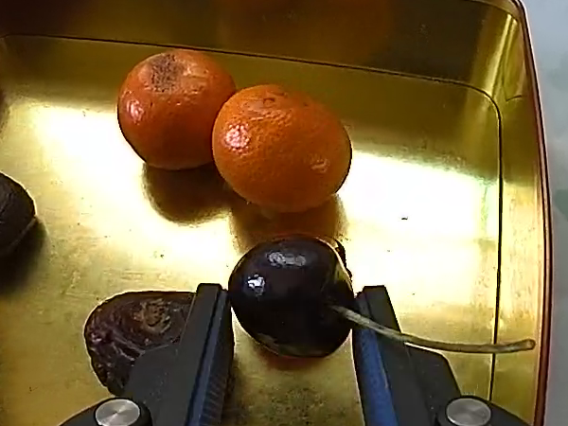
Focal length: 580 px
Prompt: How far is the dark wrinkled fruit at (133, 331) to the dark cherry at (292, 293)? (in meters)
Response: Around 0.048m.

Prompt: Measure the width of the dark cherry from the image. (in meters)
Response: Around 0.025m.

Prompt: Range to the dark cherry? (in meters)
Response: Around 0.110m.

